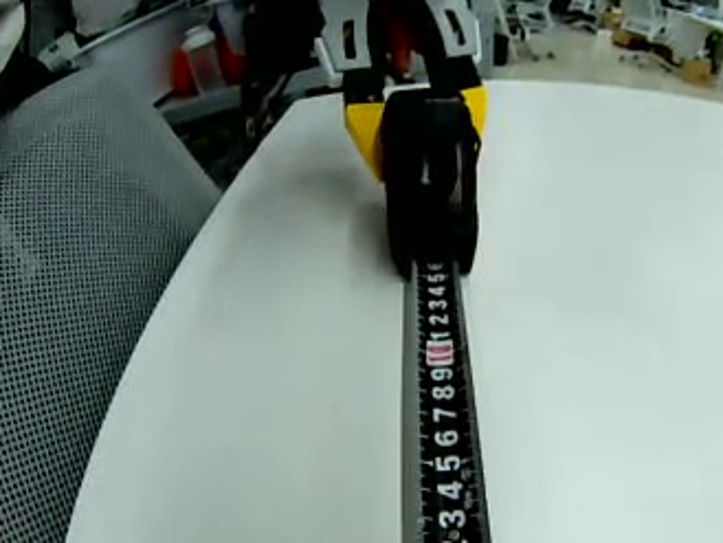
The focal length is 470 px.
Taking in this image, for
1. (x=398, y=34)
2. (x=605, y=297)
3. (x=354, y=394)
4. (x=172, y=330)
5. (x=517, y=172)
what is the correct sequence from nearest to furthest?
(x=354, y=394) < (x=605, y=297) < (x=172, y=330) < (x=398, y=34) < (x=517, y=172)

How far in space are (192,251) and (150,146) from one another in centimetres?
10.6

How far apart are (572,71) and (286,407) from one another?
3.65 metres

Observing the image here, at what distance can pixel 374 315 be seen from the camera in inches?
8.63

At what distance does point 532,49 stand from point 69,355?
4240mm

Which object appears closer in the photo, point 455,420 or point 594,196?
point 455,420

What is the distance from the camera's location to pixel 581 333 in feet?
0.63

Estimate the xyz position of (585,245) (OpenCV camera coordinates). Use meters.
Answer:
(0.126, -0.018, 0.244)

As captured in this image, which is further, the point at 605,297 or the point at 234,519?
the point at 605,297

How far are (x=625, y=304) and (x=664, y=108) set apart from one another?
1.355 ft

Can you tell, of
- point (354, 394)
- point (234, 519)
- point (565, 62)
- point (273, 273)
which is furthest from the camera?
point (565, 62)

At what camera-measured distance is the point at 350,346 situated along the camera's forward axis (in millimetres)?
206

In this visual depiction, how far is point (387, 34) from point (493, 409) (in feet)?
0.80

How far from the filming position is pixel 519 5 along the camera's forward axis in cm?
365.3

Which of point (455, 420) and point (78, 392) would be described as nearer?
point (455, 420)

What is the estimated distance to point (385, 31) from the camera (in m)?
0.28

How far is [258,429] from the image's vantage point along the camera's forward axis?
0.578ft

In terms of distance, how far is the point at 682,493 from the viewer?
0.12 m

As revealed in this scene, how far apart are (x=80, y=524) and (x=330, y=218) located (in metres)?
0.23

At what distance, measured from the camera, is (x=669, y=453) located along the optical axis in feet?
0.44

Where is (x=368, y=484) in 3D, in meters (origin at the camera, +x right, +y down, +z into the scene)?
(0.000, 0.074, 0.150)

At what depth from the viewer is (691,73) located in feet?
10.06

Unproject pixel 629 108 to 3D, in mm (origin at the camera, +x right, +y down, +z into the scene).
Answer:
(294, -202, 450)
